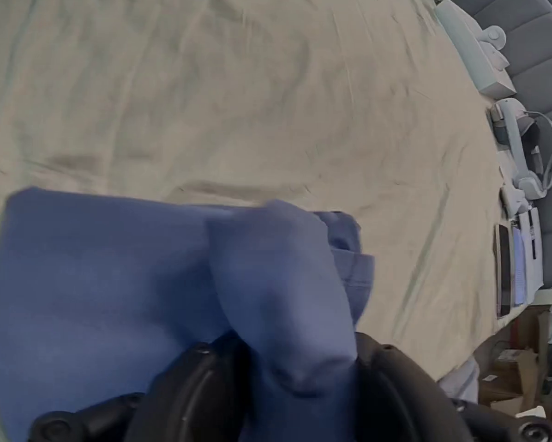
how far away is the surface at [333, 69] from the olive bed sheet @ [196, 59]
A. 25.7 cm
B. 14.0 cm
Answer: B
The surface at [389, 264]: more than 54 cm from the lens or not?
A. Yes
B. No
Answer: B
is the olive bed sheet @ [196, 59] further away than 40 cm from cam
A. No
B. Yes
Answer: A
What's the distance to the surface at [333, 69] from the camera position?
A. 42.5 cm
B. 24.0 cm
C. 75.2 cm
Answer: B
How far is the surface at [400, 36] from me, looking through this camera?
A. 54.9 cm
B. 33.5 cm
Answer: B
